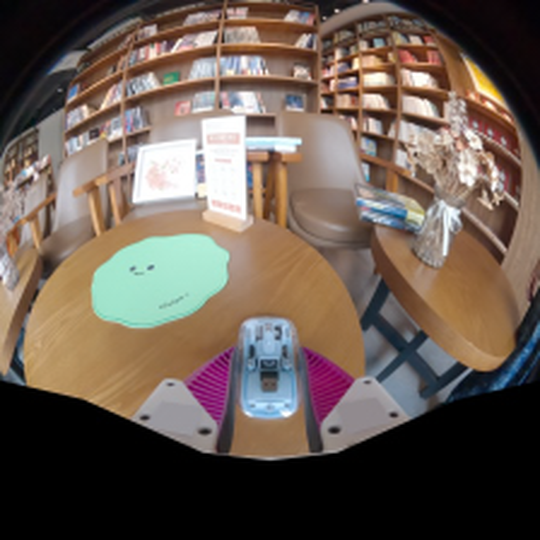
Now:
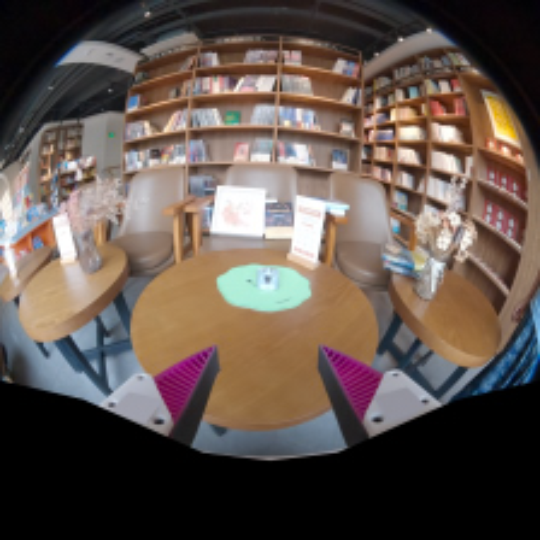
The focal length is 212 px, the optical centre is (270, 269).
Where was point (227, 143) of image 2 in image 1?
[167, 105]
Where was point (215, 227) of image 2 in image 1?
[139, 196]
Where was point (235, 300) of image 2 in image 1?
[104, 308]
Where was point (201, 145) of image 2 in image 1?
[138, 113]
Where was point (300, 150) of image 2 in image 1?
[246, 98]
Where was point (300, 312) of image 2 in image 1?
[199, 324]
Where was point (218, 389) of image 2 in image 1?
out of view
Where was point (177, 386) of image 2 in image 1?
on the gripper
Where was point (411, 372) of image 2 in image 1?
[404, 351]
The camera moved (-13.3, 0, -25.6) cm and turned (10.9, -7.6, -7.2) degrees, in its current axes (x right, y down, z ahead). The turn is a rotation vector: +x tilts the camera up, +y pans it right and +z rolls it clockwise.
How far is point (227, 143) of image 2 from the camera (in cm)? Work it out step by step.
Same point in image 1: (167, 105)
Lens distortion: too large to triangulate
Estimated depth ≈ 201.0 cm
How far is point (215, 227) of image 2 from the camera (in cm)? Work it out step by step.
Same point in image 1: (139, 196)
Lens distortion: too large to triangulate
Estimated depth ≈ 115.7 cm
